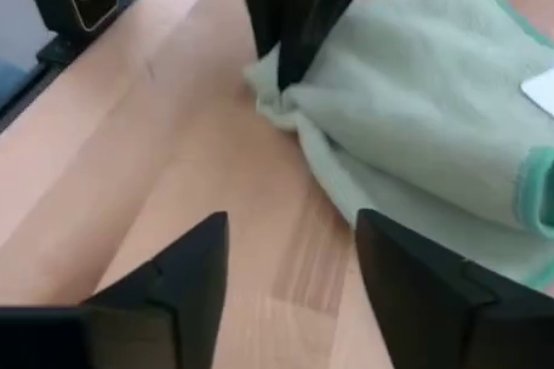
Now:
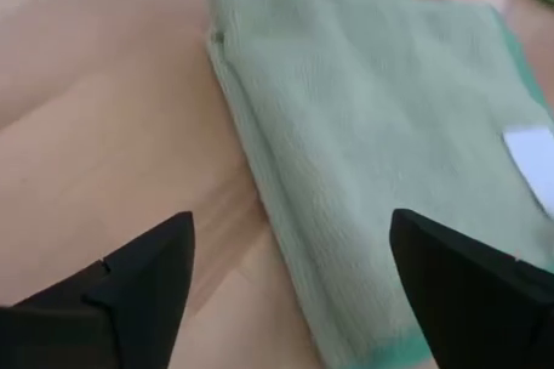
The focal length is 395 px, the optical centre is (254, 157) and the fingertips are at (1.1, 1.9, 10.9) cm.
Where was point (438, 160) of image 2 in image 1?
[470, 130]
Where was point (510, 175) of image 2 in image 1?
[539, 119]
